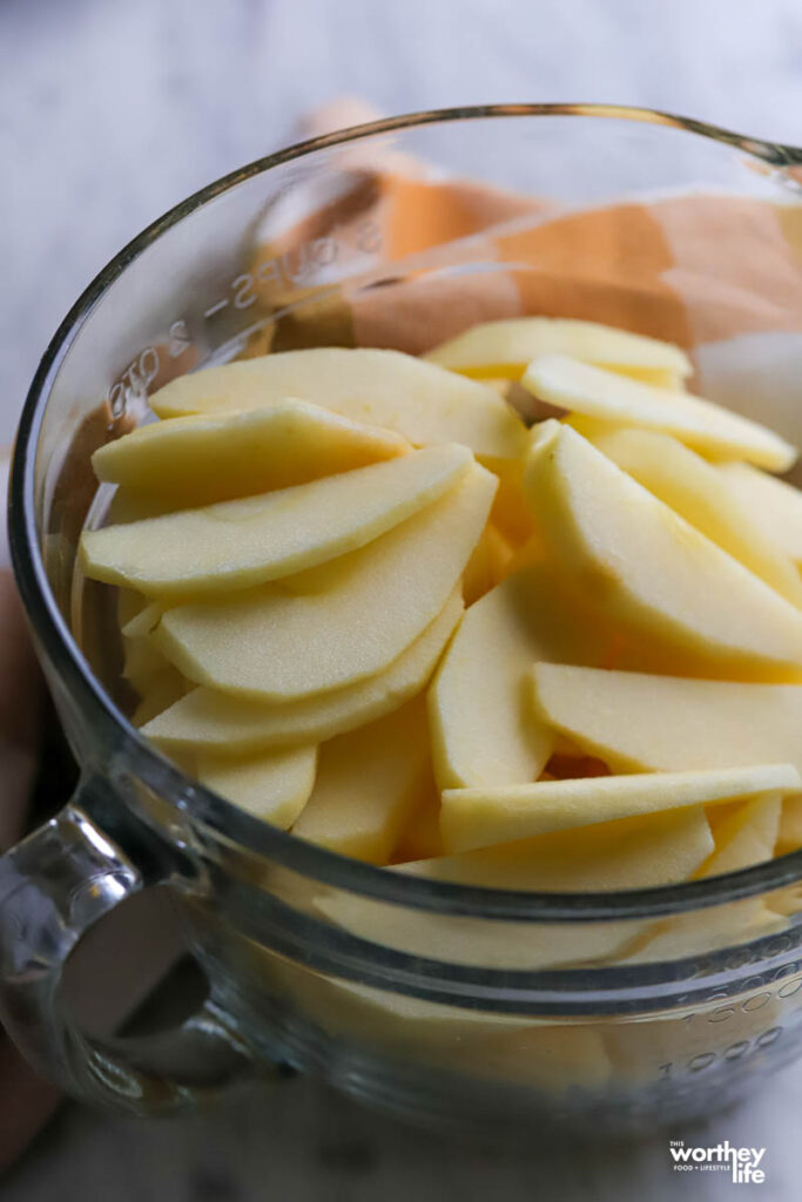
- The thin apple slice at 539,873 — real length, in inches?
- Around 2.5 in long.
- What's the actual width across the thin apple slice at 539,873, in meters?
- It measures about 0.022 m.
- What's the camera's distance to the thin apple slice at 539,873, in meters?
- It's roughly 0.346 m from the lens.
